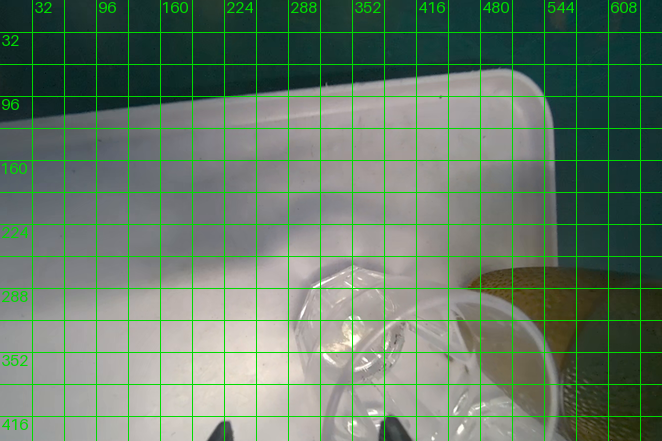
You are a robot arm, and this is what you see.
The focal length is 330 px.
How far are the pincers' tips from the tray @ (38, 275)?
14.0cm
